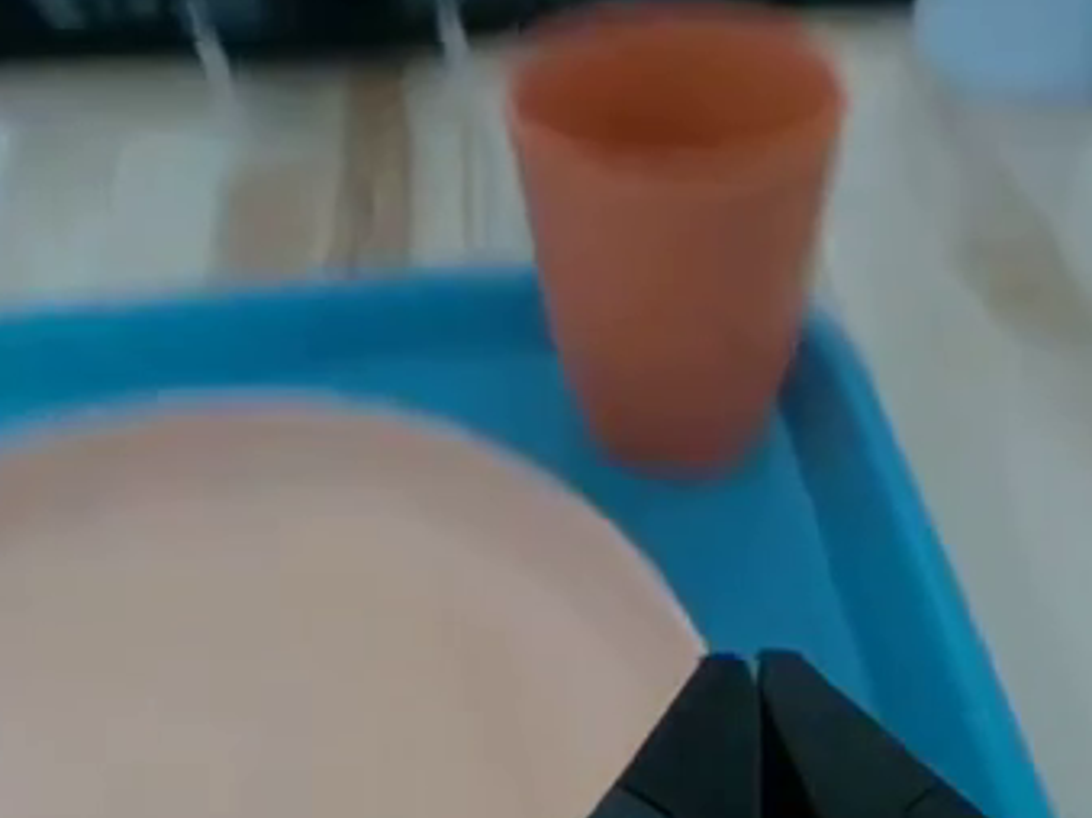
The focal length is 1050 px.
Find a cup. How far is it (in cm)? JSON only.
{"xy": [674, 95], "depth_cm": 26.2}
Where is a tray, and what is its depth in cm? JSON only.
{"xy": [797, 552], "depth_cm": 28.4}
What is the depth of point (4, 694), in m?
0.254
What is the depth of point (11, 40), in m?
0.456
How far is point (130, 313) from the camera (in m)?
0.322
